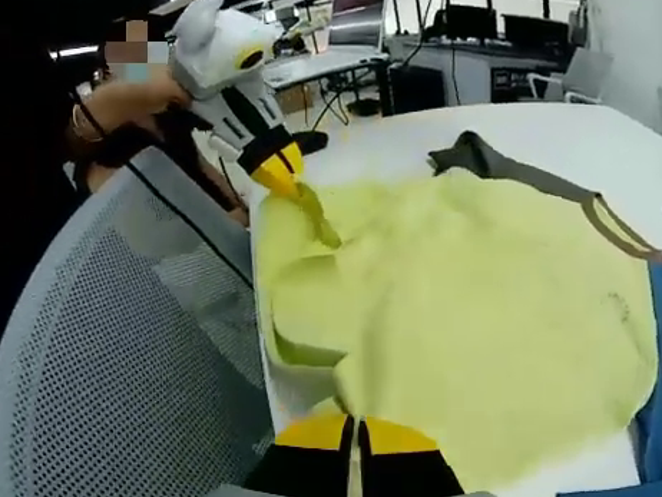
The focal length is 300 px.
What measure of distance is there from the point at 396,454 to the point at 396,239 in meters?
0.22

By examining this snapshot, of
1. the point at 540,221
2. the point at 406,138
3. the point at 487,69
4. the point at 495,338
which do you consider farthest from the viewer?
the point at 487,69

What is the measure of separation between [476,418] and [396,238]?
0.18 meters

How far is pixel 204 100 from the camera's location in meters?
0.22

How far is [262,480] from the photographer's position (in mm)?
59

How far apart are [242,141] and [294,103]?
380.8 centimetres

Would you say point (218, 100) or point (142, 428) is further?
point (218, 100)

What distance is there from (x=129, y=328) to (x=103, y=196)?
11.8 cm

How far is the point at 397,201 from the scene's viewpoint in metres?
0.32

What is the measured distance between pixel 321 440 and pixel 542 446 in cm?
15.3

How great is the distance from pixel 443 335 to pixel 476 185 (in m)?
0.21

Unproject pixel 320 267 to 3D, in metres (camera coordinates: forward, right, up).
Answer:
(0.263, -0.009, -0.016)

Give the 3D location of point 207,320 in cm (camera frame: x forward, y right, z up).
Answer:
(25.0, -11.2, -6.2)

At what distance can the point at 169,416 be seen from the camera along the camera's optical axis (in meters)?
0.17

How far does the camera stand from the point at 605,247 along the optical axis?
222 mm

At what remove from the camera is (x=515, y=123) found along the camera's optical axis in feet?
1.63

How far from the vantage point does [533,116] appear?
529 millimetres

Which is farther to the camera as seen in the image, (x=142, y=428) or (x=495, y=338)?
(x=495, y=338)

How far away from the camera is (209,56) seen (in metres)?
0.18

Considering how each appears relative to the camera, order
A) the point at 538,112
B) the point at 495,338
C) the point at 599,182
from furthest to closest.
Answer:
1. the point at 538,112
2. the point at 599,182
3. the point at 495,338

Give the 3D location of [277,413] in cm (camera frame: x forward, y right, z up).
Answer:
(18.4, -3.9, -11.2)

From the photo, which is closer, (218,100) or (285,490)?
(285,490)

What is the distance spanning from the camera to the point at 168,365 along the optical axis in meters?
0.19
